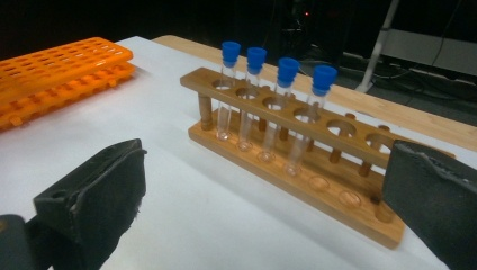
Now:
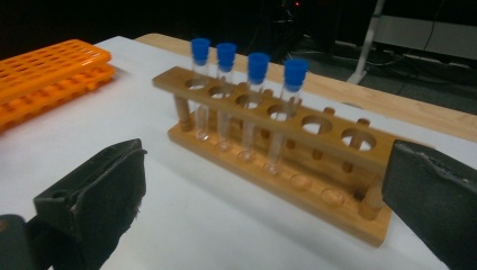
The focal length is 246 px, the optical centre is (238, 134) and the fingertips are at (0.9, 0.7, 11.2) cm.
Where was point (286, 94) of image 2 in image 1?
[313, 98]
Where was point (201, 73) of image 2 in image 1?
[229, 75]
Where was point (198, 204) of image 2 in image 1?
[218, 199]
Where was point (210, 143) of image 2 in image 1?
[230, 142]
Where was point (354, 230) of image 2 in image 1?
[371, 231]
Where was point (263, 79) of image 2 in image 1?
[292, 82]
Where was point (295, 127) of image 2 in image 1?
[320, 129]
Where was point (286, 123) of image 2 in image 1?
[311, 125]
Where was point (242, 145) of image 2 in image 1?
[262, 146]
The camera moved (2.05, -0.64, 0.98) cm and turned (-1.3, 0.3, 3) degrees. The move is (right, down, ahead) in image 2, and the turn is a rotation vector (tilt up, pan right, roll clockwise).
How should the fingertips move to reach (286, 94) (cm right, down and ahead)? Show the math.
Same point in image 1: (313, 98)
Lens distortion: small
Corrected for the turn = (313, 98) rotated by (1.3, -0.3, -3) degrees = (310, 88)
Parallax in x = 310 - 286 = 24 px
Pixels from centre = 310 - 238 = 72 px
Depth = (focal length × move right - pixels from centre × move ahead) / parallax = (246 × 2.05 - 72 × 0.98) / 24 = (504.3 - 70.56) / 24 = 433.74 / 24 = 18.1 cm
Right of the camera = (x - centre x) × depth / focal length = (286 - 238) × 18.1 / 246 = 3.5 cm
Down from the camera = (y - centre y) × depth / focal length = (94 - 134) × 18.1 / 246 = -2.9 cm
Offset = (right, down, depth) - fingertips = (3.5, -2.9, 18.1) - (0.9, 0.7, 11.2) = (2.6, -3.6, 6.9) cm
If I closed now, would that point be between the fingertips? no
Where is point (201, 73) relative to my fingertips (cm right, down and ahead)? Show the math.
Same point in image 1: (229, 75)
Lens distortion: small
Corrected for the turn = (229, 75) rotated by (1.3, -0.3, -3) degrees = (224, 70)
Parallax in x = 224 - 201 = 23 px
Pixels from centre = 224 - 238 = -14 px
Depth = (focal length × move right - pixels from centre × move ahead) / parallax = (246 × 2.05 - (-14) × 0.98) / 23 = (504.3 - (-13.72)) / 23 = 518.02 / 23 = 22.5 cm
Right of the camera = (x - centre x) × depth / focal length = (201 - 238) × 22.5 / 246 = -3.4 cm
Down from the camera = (y - centre y) × depth / focal length = (73 - 134) × 22.5 / 246 = -5.6 cm
Offset = (right, down, depth) - fingertips = (-3.4, -5.6, 22.5) - (0.9, 0.7, 11.2) = (-4.3, -6.3, 11.3) cm
If I closed now, would that point be between the fingertips? no
